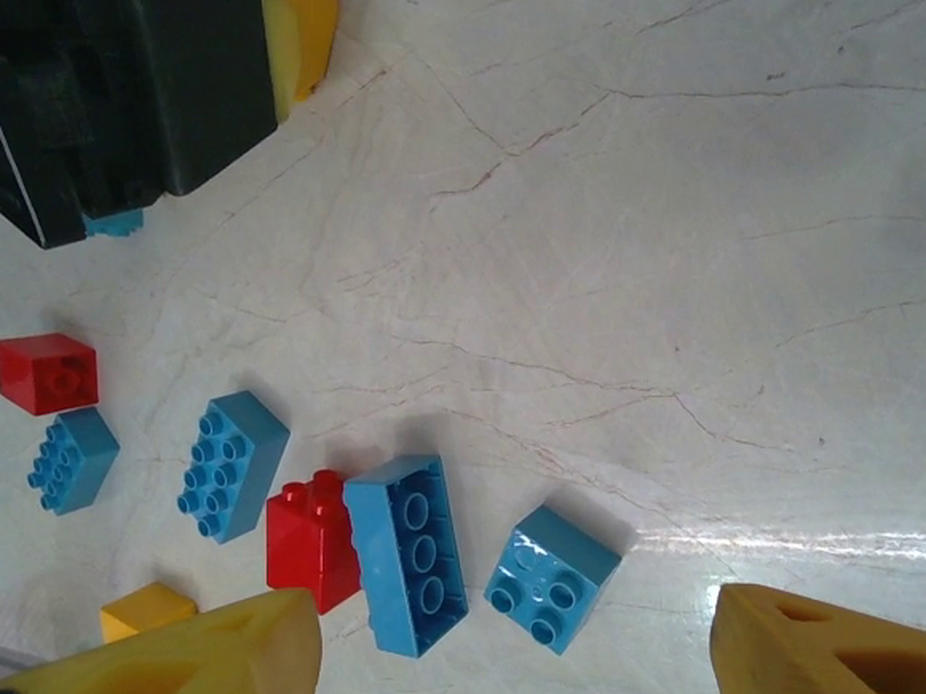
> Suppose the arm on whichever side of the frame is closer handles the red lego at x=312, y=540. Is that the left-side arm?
yes
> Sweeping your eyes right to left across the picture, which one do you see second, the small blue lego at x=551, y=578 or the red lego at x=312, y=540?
the red lego
